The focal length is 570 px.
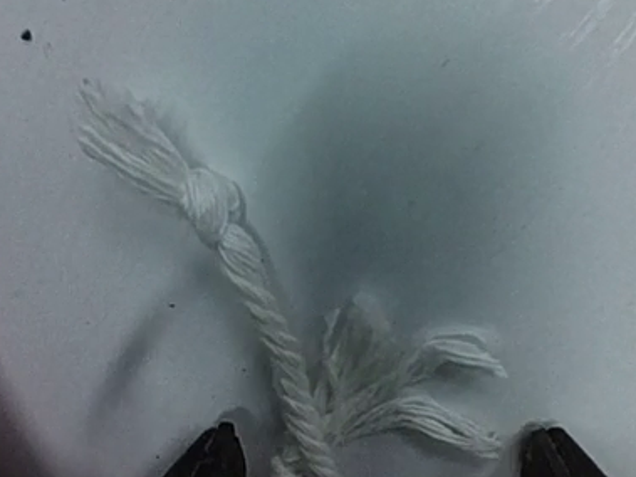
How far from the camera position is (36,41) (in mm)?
87

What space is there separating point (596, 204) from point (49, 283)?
10.0 centimetres

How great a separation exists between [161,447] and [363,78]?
0.09m

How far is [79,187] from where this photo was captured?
96mm

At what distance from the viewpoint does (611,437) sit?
0.09m

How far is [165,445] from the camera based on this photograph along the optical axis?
0.382 feet

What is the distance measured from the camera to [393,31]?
75 mm

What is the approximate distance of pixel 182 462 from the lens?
0.282ft

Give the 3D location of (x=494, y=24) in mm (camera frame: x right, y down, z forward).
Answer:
(24, -29, 72)

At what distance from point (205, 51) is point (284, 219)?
29 mm

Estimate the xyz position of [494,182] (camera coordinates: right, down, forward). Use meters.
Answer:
(0.026, -0.008, 0.081)

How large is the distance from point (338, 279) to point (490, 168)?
3.0 cm

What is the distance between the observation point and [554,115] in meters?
0.07

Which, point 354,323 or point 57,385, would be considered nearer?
point 354,323

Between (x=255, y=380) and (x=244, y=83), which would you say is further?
(x=255, y=380)

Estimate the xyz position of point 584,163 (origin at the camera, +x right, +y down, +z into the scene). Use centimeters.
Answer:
(3.9, -1.0, 7.7)

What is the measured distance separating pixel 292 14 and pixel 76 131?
0.04m

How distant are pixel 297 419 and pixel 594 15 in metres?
0.09

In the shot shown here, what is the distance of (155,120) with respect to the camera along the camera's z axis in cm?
8.8

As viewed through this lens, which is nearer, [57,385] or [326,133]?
[326,133]

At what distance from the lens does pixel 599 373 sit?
0.09 m
